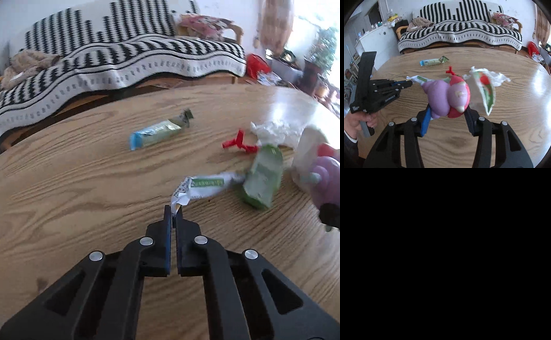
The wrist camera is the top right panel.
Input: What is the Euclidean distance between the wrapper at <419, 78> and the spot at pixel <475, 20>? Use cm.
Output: around 124.9cm
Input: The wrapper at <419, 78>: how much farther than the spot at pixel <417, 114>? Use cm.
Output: around 3.2cm
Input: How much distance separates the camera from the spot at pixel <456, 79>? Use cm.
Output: around 11.4cm
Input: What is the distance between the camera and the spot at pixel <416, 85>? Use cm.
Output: around 23.3cm
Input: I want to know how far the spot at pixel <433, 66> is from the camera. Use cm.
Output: around 28.1cm
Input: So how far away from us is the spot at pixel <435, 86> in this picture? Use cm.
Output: around 10.6cm
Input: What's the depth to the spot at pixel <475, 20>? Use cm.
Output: around 84.9cm
